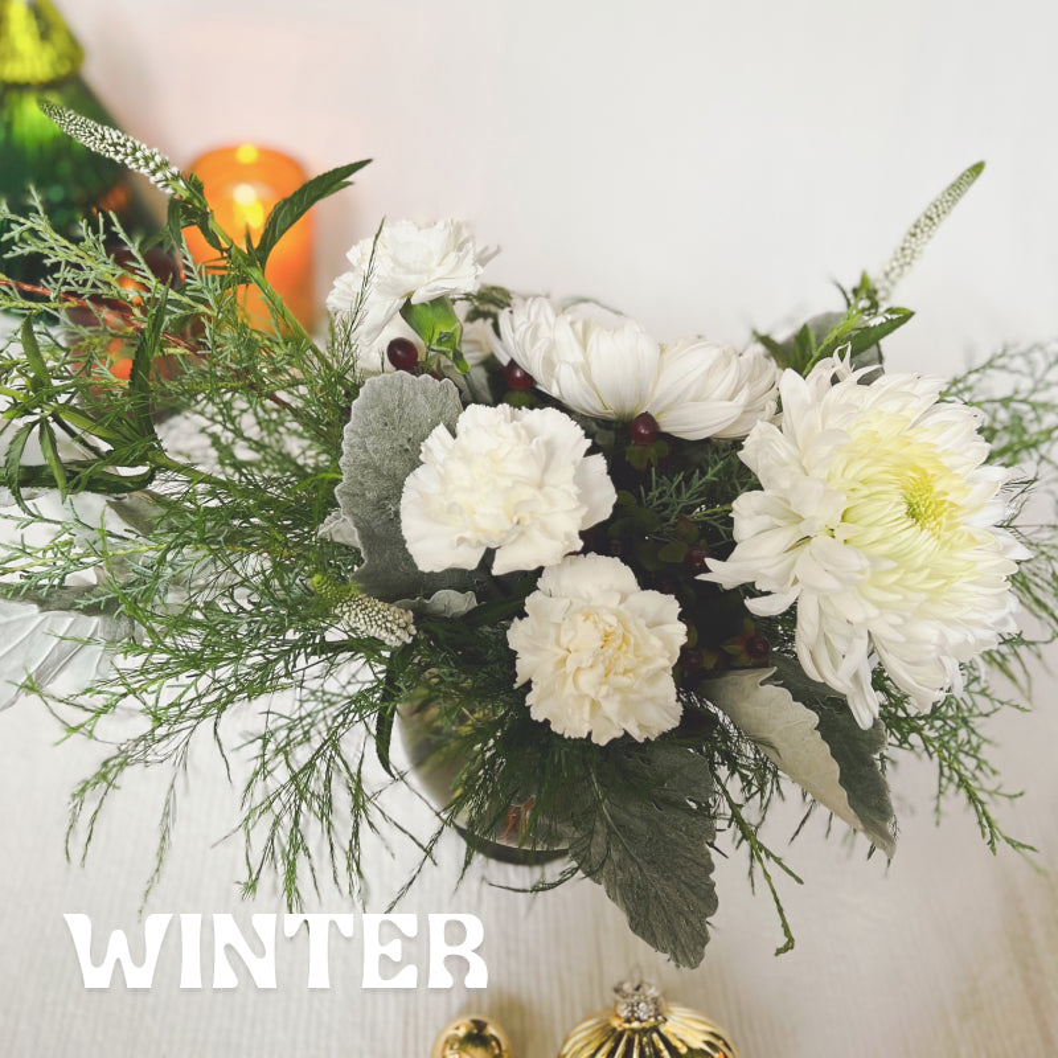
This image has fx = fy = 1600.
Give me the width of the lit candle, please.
Close to 3.0 inches.
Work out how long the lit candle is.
It's about 4.4 inches long.
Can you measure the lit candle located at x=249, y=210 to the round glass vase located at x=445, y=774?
approx 17.0 inches
